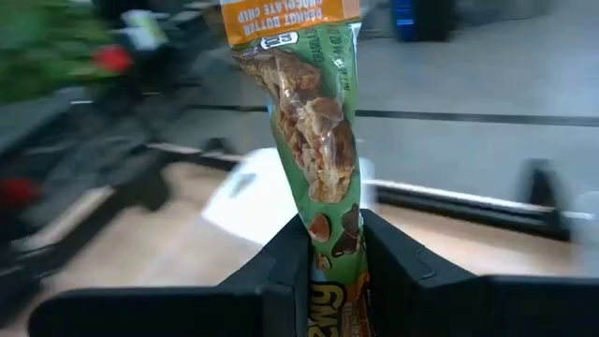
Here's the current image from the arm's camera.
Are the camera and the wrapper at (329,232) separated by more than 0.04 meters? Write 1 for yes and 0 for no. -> 1
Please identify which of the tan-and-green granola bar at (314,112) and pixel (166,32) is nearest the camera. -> the tan-and-green granola bar at (314,112)
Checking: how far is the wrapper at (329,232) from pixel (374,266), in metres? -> 0.015 meters
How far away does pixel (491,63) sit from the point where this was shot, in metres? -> 1.979 meters
